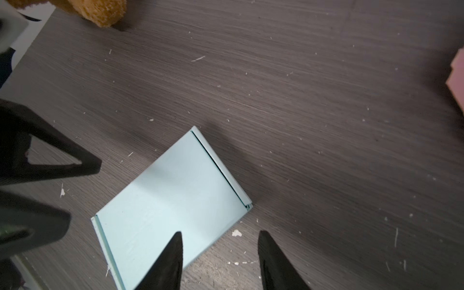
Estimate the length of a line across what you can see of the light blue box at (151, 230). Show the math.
Actual size ≈ 15.3 cm
Endpoints: (109, 268), (224, 166)
Apparent size = √((224 − 109)² + (268 − 166)²) = 154 px
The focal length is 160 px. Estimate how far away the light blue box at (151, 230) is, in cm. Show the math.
Depth = focal length × actual size / apparent size = 160 × 15.3 / 154 = 15.9 cm
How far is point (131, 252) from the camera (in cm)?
16.5
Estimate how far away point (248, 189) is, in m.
0.195
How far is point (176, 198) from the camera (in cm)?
16.8
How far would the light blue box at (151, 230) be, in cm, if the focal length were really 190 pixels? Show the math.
Depth = focal length × actual size / apparent size = 190 × 15.3 / 154 = 18.9 cm
